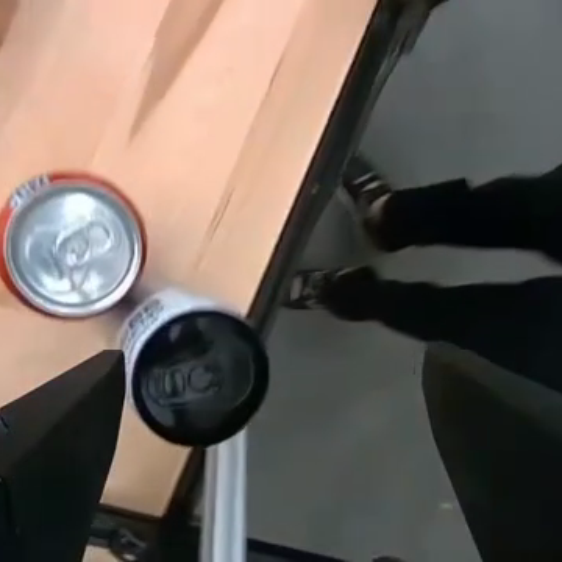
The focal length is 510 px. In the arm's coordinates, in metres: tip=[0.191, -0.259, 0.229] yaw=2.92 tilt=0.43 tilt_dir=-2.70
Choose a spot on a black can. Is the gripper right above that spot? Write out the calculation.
Black can: at (197, 375)
Going straight down, the gripper lands at: (168, 317)
Error right in the picture ~ 0.012 m
Error up in the picture ~ -0.024 m
Picture right, in the arm's axes = (cos(yaw), sin(yaw)) = (cos(2.92), sin(2.92)) = (-0.976, 0.220)
Picture up, in the arm's axes = (-sin(yaw), cos(yaw)) = (-0.220, -0.976)
Move = error right * picture right + error up * picture up = 0.012 * (-0.976, 0.220) + (-0.024) * (-0.220, -0.976) = (-0.006, 0.026) m
Target = tip + move = (0.191, -0.259) + (-0.006, 0.026) = (0.185, -0.233) m
Length of the move = sqrt((-0.006)**2 + 0.026**2) = 0.027 m
Lined up (within 0.02 m)? 0.027 >= 0.02, so no
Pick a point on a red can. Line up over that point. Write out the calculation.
Red can: at (71, 247)
Going straight down, the gripper lands at: (168, 317)
Error right in the picture ~ -0.032 m
Error up in the picture ~ 0.026 m
Picture right, in the arm's axes = (cos(yaw), sin(yaw)) = (cos(2.92), sin(2.92)) = (-0.976, 0.220)
Picture up, in the arm's axes = (-sin(yaw), cos(yaw)) = (-0.220, -0.976)
Move = error right * picture right + error up * picture up = -0.032 * (-0.976, 0.220) + 0.026 * (-0.220, -0.976) = (0.026, -0.032) m
Target = tip + move = (0.191, -0.259) + (0.026, -0.032) = (0.217, -0.291) m
Length of the move = sqrt(0.026**2 + (-0.032)**2) = 0.041 m
Lined up before the move (within 0.02 m)? 0.041 >= 0.02, so no
